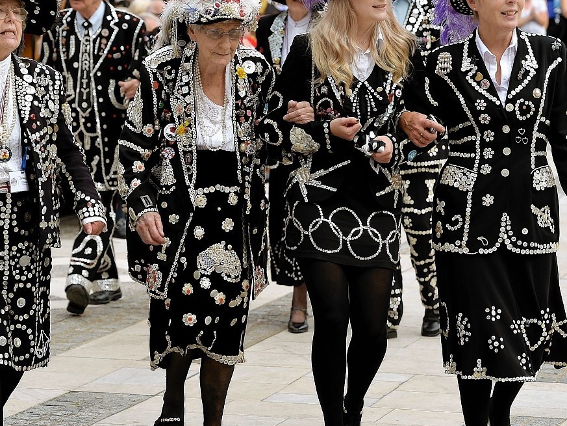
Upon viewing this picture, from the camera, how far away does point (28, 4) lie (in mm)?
9270

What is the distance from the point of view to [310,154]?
9652mm

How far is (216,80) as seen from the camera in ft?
31.7

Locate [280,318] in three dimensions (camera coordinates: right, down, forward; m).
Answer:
(-0.02, 0.64, 14.97)

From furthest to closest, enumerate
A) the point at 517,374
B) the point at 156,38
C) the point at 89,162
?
the point at 89,162 > the point at 156,38 > the point at 517,374

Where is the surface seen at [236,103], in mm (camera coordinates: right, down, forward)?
(-186, -430, 9632)

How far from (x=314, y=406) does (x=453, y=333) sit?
185cm

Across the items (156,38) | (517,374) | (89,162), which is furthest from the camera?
(89,162)

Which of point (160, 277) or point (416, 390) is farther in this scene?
point (416, 390)

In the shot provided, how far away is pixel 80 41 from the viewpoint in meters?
15.2

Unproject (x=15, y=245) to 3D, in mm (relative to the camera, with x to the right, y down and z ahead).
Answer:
(-993, 120, 9077)

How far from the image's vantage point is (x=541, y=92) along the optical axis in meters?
9.15

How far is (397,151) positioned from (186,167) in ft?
2.73

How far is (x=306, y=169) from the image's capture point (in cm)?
969

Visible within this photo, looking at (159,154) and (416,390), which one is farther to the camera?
(416,390)

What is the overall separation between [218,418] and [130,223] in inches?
33.2

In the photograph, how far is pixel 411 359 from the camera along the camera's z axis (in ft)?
42.3

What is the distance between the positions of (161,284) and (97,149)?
5.75m

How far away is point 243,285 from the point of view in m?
9.71

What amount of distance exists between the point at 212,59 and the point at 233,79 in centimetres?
23

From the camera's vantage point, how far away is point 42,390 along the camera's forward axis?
465 inches

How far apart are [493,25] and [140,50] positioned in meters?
6.21

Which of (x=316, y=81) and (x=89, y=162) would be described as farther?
(x=89, y=162)
